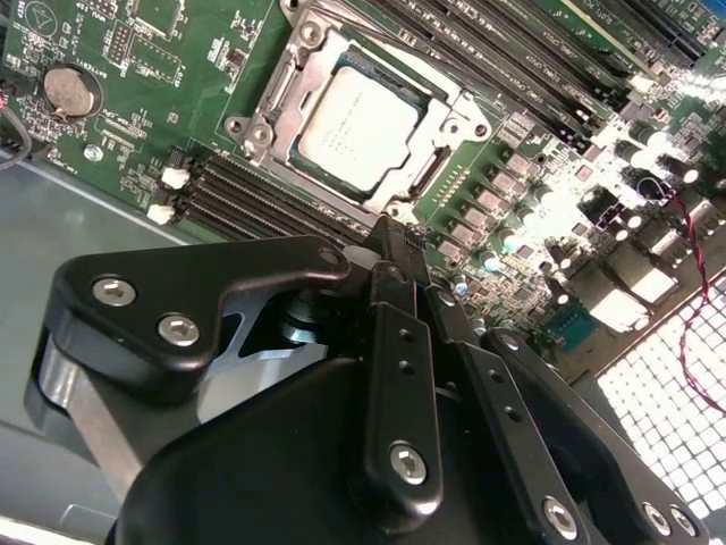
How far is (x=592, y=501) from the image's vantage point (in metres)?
0.084

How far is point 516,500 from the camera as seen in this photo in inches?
2.54

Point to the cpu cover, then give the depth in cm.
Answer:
(283, 81), 18.5 cm

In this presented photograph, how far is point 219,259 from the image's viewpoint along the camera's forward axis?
3.65 inches

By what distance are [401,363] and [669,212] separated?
0.195 meters

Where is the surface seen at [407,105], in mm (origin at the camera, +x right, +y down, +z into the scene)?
(19, -69, 187)

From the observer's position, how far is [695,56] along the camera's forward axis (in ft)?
0.564

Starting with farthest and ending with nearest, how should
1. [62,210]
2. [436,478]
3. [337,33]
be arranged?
[62,210] > [337,33] > [436,478]

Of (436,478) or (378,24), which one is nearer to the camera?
(436,478)

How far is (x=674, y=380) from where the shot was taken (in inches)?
7.48

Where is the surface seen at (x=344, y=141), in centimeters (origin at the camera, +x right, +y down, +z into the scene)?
(-0.7, -5.6, 19.5)

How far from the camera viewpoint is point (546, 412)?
9.9 cm

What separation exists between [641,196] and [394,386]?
0.582ft

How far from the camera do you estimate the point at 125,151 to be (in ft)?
0.682

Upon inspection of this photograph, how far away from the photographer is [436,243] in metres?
0.228

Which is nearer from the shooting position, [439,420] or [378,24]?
[439,420]

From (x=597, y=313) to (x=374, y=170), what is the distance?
0.126 m

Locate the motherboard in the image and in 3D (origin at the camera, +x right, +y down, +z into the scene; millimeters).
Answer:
(137, 68), at (-95, -86, 189)

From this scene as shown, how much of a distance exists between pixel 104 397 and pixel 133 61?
0.559 ft
